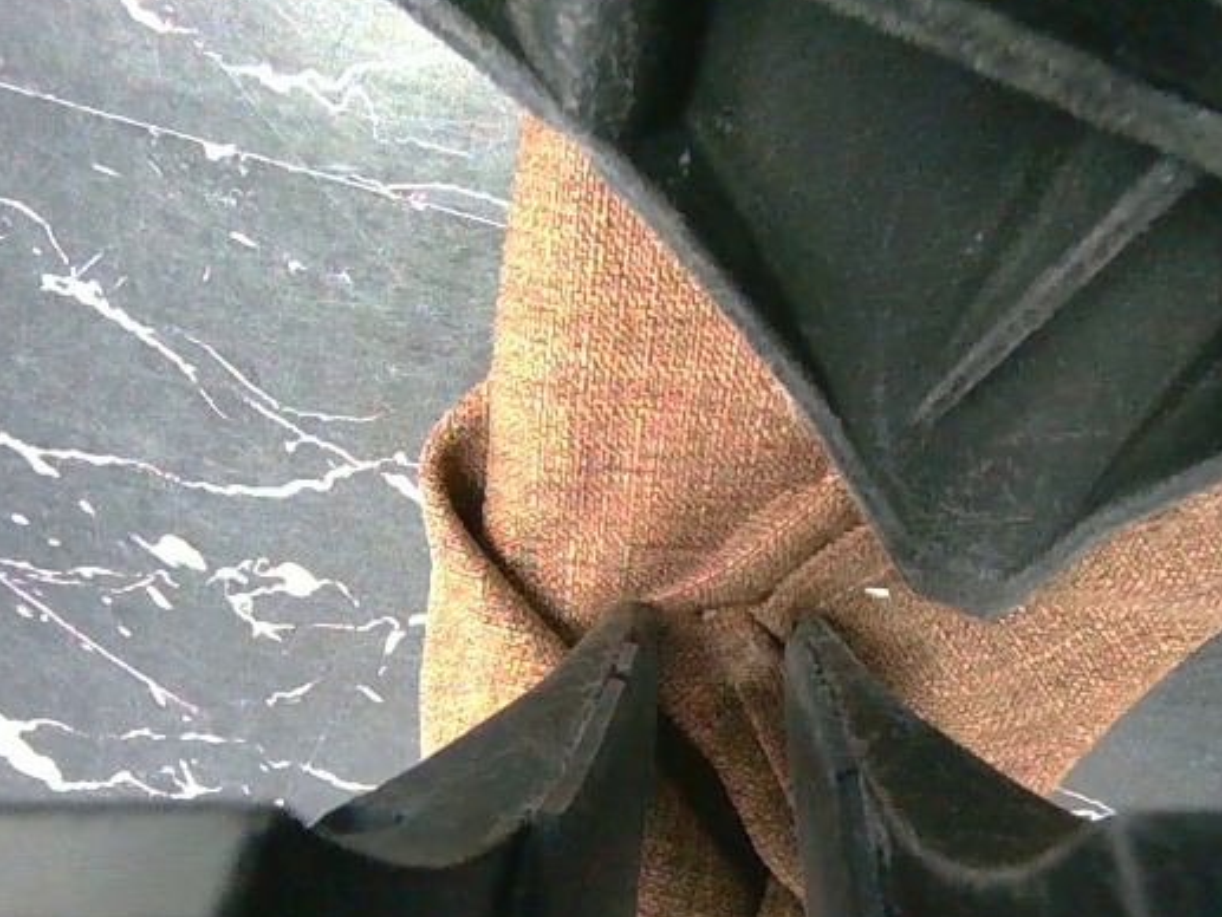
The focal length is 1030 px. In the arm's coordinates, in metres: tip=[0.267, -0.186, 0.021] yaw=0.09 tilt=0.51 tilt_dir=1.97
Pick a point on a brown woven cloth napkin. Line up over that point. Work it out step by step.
Brown woven cloth napkin: at (629, 480)
Going straight down, the gripper lands at: (716, 624)
Gap right in the picture ≈ -0.011 m
Gap up in the picture ≈ 0.023 m
Picture right, in the arm's axes = (cos(yaw), sin(yaw)) = (cos(0.09), sin(0.09)) = (0.996, 0.090)
Picture up, in the arm's axes = (-sin(yaw), cos(yaw)) = (-0.090, 0.996)
Move = gap right × picture right + gap up × picture up = -0.011 × (0.996, 0.090) + 0.023 × (-0.090, 0.996) = (-0.013, 0.022) m
New position = tip + move = (0.267, -0.186) + (-0.013, 0.022) = (0.254, -0.164) m
Distance to move = √((-0.013)² + 0.022²) = 0.026 m
Lined up to begin with (within 0.02 m)? 0.026 ≥ 0.02, so no
